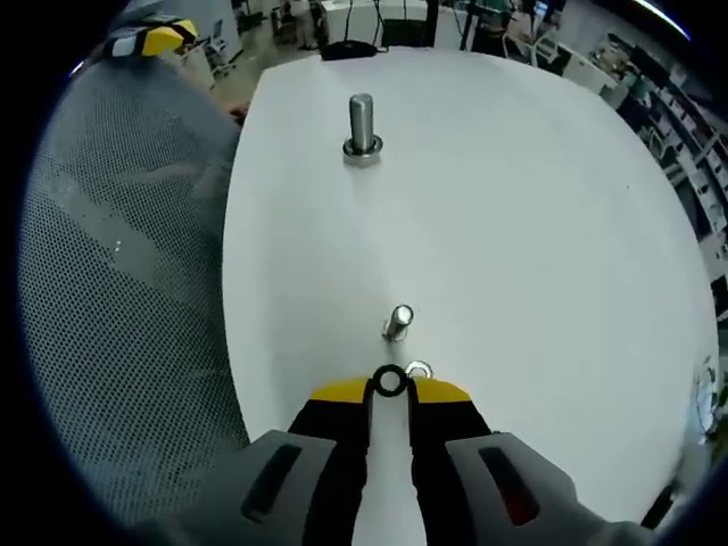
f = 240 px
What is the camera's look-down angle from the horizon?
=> 69°.
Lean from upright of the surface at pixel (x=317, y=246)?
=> 90°.
